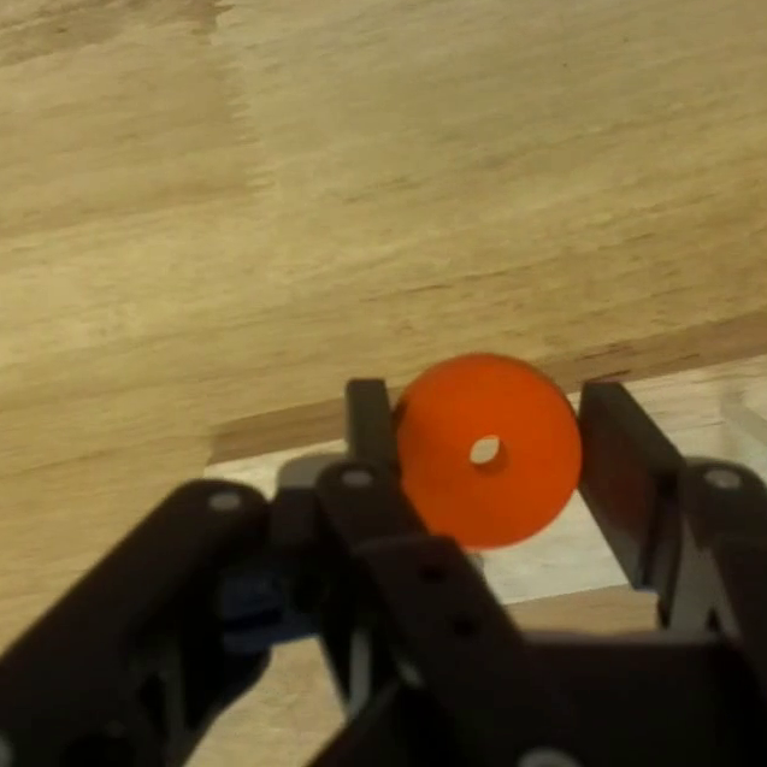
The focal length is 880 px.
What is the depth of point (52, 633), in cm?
9.3
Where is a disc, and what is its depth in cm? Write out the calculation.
Position in the image: (494, 503)
Edges: (480, 353), (498, 546)
Apparent size = sqrt((498 - 480)^2 + (546 - 353)^2) = 194 px
Physical size: about 3.6 cm
Depth = focal length * physical size / apparent size = 880 * 3.6 / 194 = 16.3 cm
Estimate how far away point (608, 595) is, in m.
0.248
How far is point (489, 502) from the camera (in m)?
0.162
